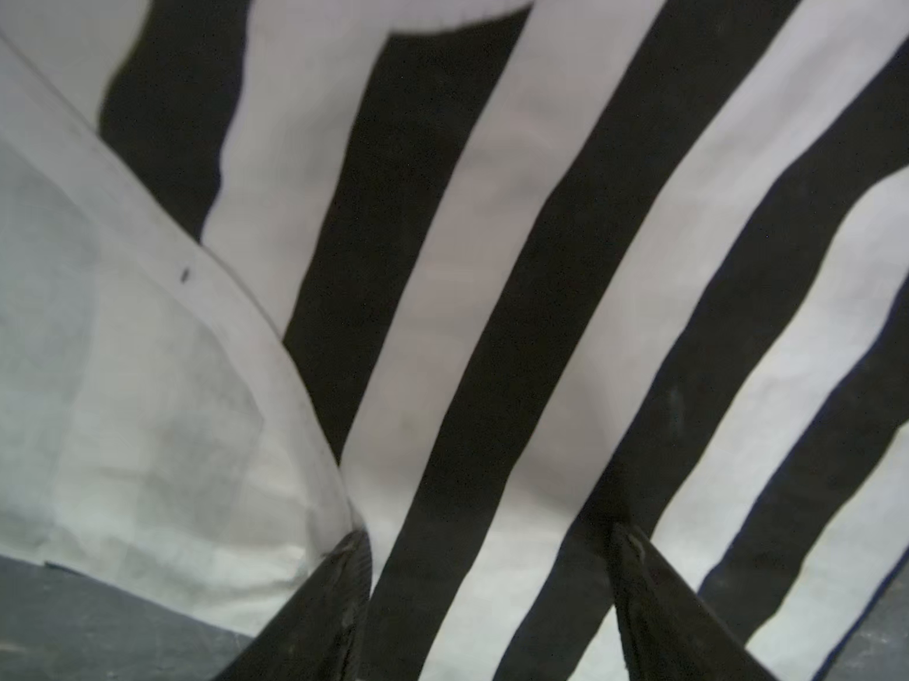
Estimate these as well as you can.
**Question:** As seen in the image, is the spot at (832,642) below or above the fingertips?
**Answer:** below

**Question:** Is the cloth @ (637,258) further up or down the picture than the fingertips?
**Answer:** up

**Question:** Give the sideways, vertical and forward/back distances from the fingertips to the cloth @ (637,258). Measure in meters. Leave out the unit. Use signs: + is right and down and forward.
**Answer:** (+0.032, -0.064, +0.022)

